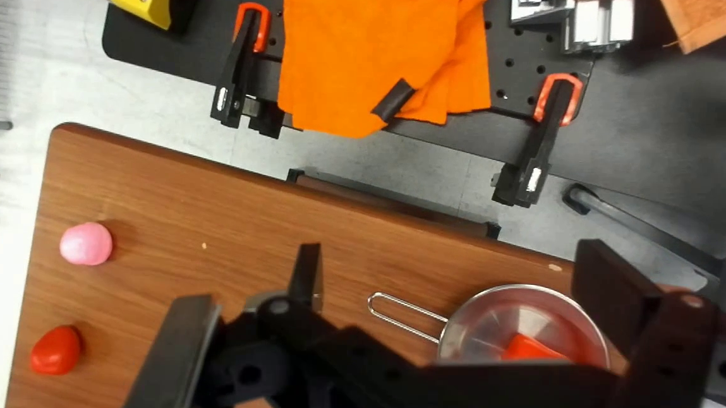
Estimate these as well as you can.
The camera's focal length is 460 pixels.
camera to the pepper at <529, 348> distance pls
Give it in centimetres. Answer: That's 38.0 cm.
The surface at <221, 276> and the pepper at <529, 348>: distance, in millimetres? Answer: Approximately 287 mm.
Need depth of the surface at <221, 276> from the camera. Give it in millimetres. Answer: Estimated at 450 mm.
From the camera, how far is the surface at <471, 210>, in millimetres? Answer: Somewhere near 1183 mm.
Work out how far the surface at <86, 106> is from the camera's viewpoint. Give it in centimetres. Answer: Close to 134.9 cm.
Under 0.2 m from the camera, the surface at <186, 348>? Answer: yes
